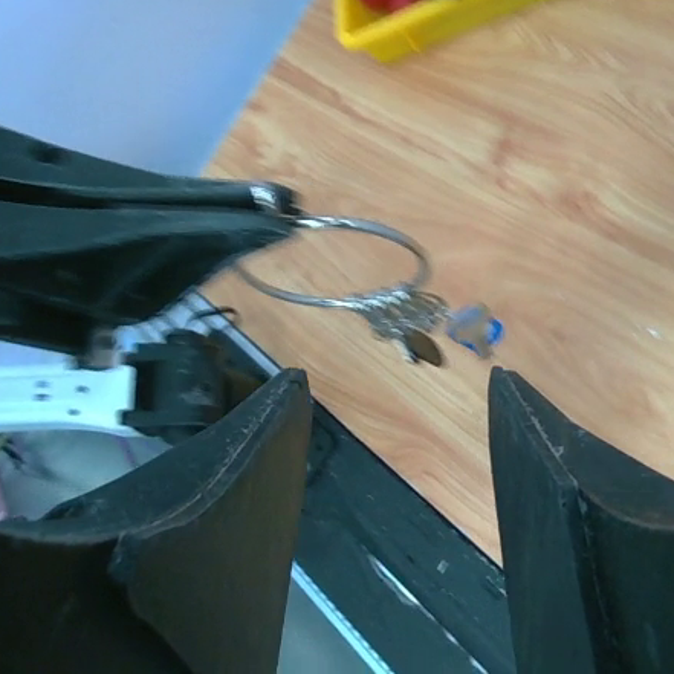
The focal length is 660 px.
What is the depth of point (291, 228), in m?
0.227
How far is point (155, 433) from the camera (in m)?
0.512
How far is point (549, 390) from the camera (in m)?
0.513
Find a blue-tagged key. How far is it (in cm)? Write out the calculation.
Pixel: (474, 329)
Endpoints: (452, 313), (498, 340)
Size in the image = √((498 - 452)² + (340 - 313)²) = 53 px
Actual size ≈ 4.7 cm
Depth = focal length · actual size / size in the image = 660 · 4.7 / 53 = 58.5 cm
